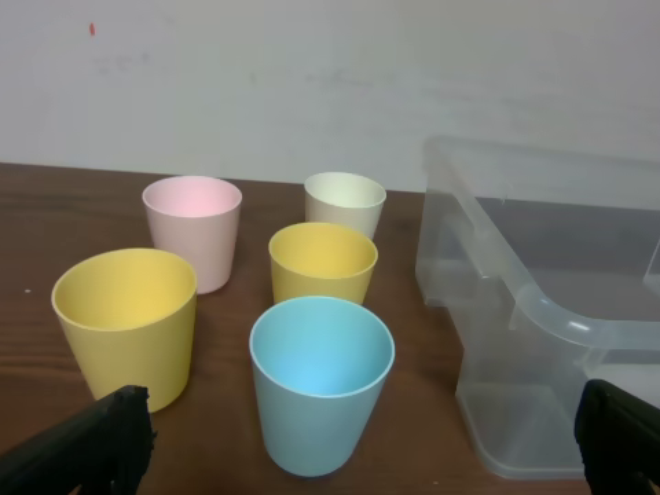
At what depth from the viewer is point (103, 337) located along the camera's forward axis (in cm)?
23.2

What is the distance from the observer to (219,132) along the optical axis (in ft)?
1.873

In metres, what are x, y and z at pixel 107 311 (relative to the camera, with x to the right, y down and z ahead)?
(-0.140, 0.041, 0.289)

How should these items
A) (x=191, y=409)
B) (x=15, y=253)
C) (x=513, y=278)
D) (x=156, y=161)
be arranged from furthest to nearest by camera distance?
1. (x=156, y=161)
2. (x=15, y=253)
3. (x=191, y=409)
4. (x=513, y=278)

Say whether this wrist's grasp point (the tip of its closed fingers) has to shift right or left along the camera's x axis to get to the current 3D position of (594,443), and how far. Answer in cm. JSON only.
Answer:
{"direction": "right", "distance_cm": 4.8}

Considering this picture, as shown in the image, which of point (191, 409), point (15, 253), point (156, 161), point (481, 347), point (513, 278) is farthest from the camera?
point (156, 161)

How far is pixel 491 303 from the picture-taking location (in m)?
0.243

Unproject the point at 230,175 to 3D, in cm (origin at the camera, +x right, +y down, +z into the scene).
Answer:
(-13.1, -9.6, 60.2)

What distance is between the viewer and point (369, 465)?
268 millimetres

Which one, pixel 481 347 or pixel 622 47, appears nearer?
pixel 481 347

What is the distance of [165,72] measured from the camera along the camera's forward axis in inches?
20.85

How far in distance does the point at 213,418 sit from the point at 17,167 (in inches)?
18.26

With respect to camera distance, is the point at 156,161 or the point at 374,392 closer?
the point at 374,392

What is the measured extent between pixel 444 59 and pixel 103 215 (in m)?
0.432

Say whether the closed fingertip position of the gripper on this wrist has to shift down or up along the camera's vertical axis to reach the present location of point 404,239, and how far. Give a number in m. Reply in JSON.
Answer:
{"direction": "up", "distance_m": 0.043}

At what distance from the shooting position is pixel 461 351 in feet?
1.188

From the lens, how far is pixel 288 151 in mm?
589

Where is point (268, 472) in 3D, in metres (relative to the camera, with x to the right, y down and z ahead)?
(-0.035, 0.130, 0.258)

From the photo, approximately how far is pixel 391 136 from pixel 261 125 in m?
0.168

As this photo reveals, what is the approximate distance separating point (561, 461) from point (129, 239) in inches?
16.18

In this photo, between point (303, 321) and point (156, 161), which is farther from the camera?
point (156, 161)

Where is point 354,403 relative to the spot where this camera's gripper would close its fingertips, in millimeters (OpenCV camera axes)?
(7, 40, 117)

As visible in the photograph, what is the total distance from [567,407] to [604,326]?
6.2 cm

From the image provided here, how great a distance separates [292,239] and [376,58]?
30.9 centimetres

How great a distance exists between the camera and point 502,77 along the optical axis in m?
0.554

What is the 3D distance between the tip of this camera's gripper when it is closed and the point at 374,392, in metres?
0.129

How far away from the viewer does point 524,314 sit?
0.192 metres
